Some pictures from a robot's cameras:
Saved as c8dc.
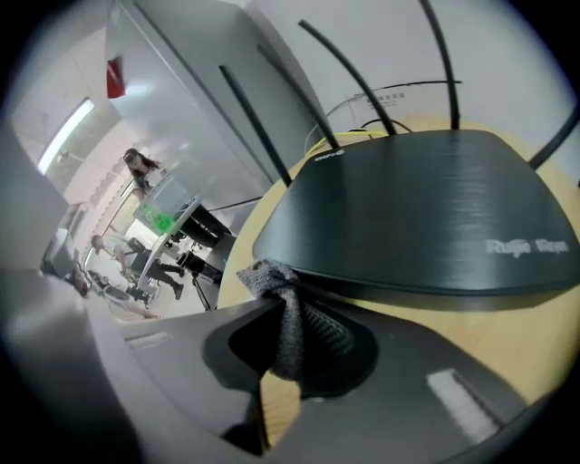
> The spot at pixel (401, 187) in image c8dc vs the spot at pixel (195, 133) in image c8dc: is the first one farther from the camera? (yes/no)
no
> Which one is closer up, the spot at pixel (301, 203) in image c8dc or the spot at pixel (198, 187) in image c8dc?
Looks like the spot at pixel (301, 203) in image c8dc.
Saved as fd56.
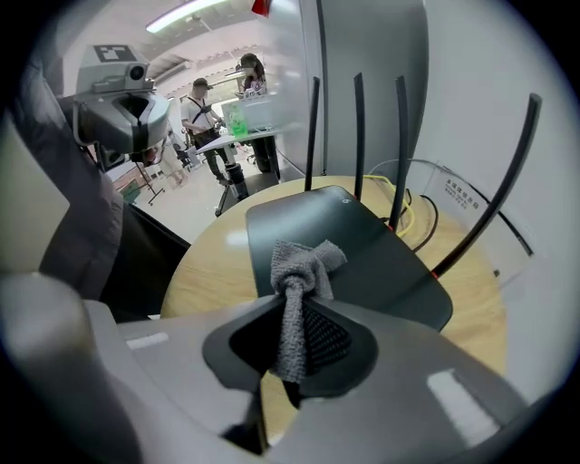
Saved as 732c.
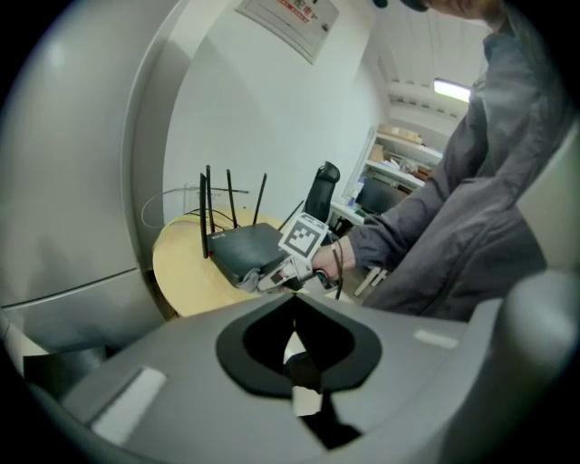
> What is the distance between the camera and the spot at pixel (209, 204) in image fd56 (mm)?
I'd estimate 1824 millimetres.
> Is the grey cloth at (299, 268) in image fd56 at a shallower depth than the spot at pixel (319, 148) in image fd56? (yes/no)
yes
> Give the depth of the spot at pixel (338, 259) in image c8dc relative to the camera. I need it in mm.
I'd say 73 millimetres.
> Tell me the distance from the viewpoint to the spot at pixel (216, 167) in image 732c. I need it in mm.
About 518 millimetres from the camera.
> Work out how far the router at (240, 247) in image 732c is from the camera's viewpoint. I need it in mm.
I'd say 345 millimetres.
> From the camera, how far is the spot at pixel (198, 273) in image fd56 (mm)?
That's 186 millimetres.
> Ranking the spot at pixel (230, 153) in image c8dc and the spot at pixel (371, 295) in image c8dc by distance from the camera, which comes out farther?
The spot at pixel (230, 153) in image c8dc is further away.
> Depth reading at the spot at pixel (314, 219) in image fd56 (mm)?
The depth is 180 millimetres.
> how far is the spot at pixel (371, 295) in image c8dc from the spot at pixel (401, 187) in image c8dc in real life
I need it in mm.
Around 74 millimetres.
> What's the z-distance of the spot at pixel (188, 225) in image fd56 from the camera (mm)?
About 1557 millimetres from the camera.
